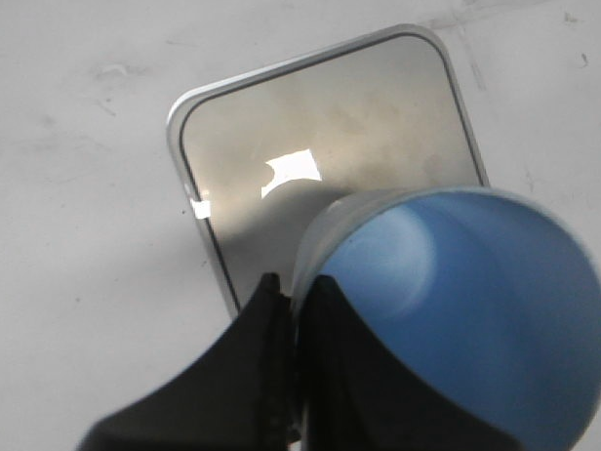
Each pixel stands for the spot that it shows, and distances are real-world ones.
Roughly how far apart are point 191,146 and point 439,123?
0.395ft

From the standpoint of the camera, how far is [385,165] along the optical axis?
231mm

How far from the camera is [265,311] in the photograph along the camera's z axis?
4.05 inches

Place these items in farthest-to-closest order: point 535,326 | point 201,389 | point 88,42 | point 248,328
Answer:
point 88,42, point 535,326, point 248,328, point 201,389

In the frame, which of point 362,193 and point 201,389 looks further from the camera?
point 362,193

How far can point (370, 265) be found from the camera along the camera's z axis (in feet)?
0.648

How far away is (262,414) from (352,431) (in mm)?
13

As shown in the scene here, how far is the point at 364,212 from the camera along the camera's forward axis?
0.570 ft

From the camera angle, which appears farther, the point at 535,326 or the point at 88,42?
the point at 88,42

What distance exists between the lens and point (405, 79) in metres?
0.230

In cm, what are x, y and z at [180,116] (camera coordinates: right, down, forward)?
(-5.5, -4.9, 21.6)

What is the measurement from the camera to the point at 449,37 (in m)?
0.269

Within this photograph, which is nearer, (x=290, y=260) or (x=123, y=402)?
(x=290, y=260)

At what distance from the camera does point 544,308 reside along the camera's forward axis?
6.04 inches

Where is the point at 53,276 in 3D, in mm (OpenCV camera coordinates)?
(-126, 26, 249)

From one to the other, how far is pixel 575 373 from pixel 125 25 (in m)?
0.246

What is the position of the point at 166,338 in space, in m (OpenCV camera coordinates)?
(-0.071, 0.060, 0.259)

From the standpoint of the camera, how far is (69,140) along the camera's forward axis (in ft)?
0.804

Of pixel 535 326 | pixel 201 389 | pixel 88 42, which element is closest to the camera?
pixel 201 389

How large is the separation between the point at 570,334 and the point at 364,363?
0.095 meters

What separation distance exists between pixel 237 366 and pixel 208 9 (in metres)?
0.221

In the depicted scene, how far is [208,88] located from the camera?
0.217 m

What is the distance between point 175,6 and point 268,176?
0.351ft
